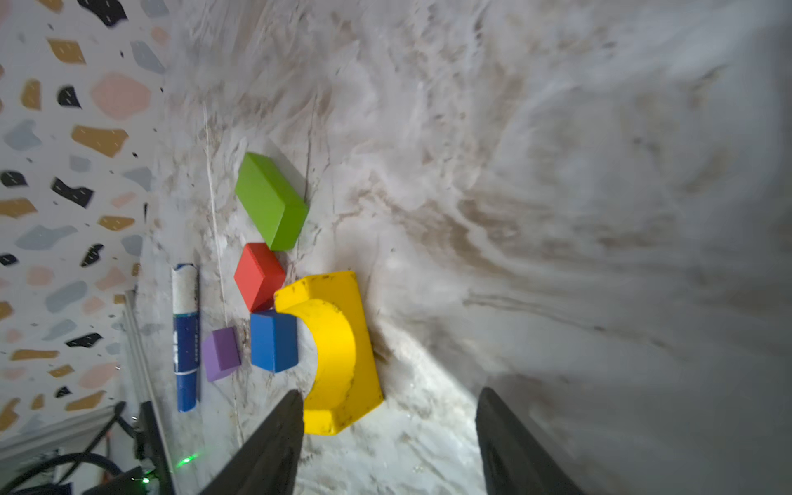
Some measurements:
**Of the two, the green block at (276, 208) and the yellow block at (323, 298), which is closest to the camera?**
The yellow block is closer to the camera.

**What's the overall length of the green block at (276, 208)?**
close to 2.5 inches

